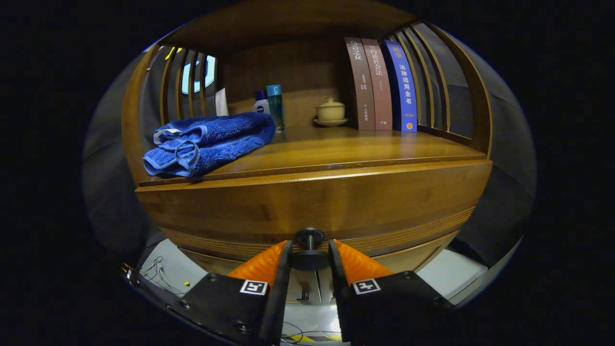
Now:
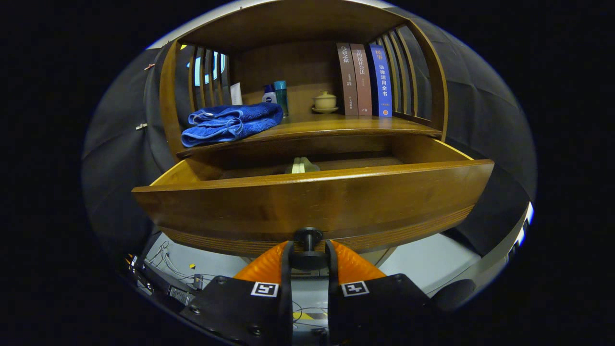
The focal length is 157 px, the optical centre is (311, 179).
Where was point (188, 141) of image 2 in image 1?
[151, 168]
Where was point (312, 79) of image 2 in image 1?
[315, 84]
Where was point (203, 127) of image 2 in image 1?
[162, 150]
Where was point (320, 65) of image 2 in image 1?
[324, 67]
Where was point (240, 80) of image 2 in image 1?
[228, 85]
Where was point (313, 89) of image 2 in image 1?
[315, 95]
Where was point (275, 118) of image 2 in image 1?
[263, 135]
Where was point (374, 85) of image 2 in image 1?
[395, 89]
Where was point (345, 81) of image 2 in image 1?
[358, 84]
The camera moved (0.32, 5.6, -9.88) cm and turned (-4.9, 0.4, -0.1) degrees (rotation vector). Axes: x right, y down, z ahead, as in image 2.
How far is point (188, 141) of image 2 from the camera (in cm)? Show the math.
In image 1: (151, 168)
Lens distortion: too large to triangulate
Depth by eye ≈ 23.1 cm
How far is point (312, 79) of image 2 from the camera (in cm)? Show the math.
In image 1: (315, 84)
Lens distortion: too large to triangulate
Depth by eye ≈ 44.2 cm
